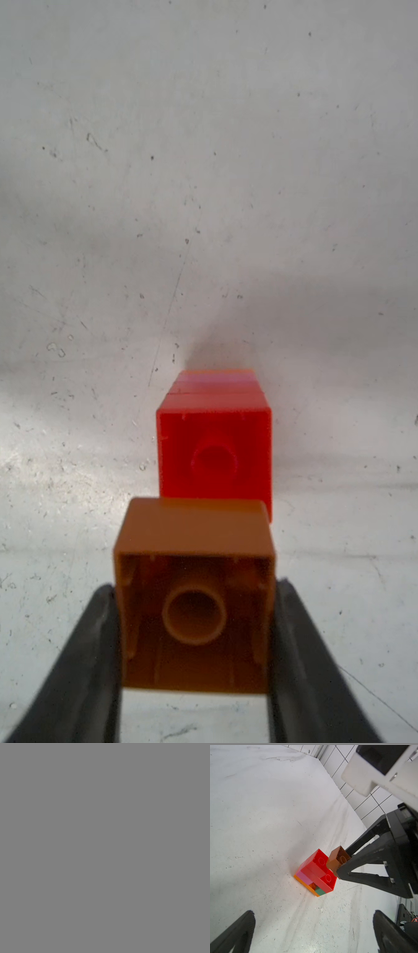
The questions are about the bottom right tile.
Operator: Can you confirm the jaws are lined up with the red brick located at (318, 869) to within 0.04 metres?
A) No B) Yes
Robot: B)
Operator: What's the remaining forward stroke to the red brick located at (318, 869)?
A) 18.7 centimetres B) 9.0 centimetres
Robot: B)
